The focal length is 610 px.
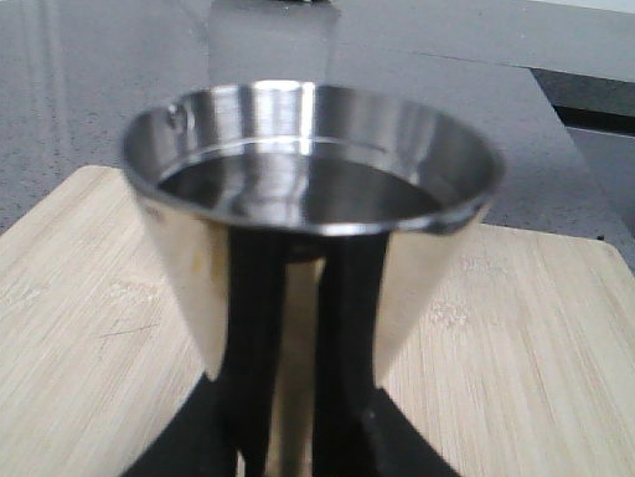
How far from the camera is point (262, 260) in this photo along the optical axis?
0.06m

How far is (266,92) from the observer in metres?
0.10

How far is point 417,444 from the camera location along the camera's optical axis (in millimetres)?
88

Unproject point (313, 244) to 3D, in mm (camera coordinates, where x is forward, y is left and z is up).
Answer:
(60, 0, -1)

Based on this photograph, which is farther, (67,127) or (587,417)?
(67,127)

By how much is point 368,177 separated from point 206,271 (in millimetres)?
43

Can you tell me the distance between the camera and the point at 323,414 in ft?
0.27

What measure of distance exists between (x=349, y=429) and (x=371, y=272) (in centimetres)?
3.3

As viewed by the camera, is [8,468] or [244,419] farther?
[8,468]

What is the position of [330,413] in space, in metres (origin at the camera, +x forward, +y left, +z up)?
(0.082, -0.002, -0.023)

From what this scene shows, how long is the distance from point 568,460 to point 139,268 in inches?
6.62

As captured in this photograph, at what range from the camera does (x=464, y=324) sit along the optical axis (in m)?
0.24

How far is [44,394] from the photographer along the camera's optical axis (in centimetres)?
18.5

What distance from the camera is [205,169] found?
98 mm

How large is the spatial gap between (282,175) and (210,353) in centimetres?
3.5

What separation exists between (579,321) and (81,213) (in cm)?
22.1

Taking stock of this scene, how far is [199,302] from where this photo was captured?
0.236 feet

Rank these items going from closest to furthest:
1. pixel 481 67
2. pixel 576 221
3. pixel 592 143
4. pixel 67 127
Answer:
pixel 576 221 < pixel 67 127 < pixel 481 67 < pixel 592 143

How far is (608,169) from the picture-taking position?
2.503 ft

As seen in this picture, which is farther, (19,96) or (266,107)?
(19,96)

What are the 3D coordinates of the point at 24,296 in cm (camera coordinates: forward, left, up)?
(22.4, 10.9, -2.1)

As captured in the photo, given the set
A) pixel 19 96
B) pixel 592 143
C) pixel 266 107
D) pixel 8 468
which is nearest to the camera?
pixel 266 107

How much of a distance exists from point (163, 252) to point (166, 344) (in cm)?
14.8
